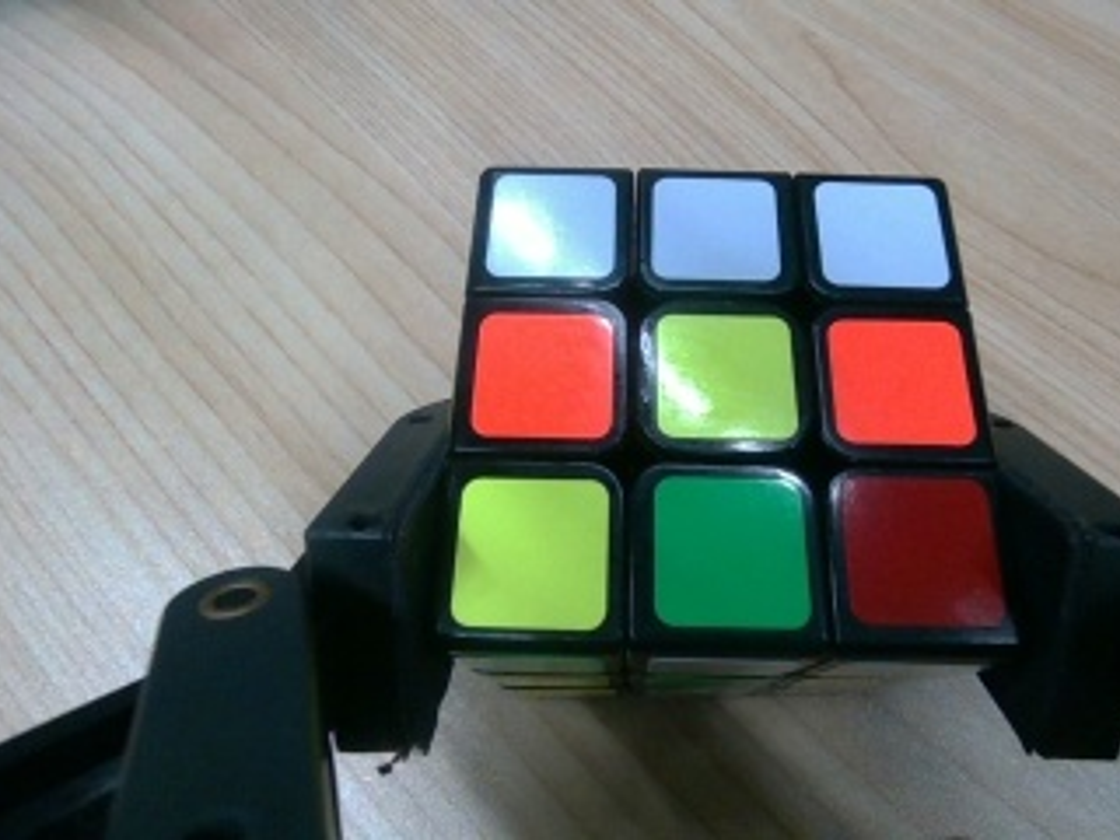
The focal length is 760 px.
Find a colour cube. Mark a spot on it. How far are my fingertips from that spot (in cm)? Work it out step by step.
Where the fingertips would meet: at (682, 464), depth: about 11.2 cm
Colour cube: at (722, 537), depth: about 7.5 cm
Ahead = object depth - fingertip depth = 7.5 - 11.2 = -3.7 cm
Right of the fingertips: about 0.1 cm
Down from the fingertips: about 0.5 cm
Distance = sqrt(ahead^2 + right^2 + down^2) = sqrt((-3.7)^2 + 0.1^2 + 0.5^2) = 3.7 cm
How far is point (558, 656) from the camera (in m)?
0.07
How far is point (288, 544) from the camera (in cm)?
12.9
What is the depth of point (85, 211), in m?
0.16
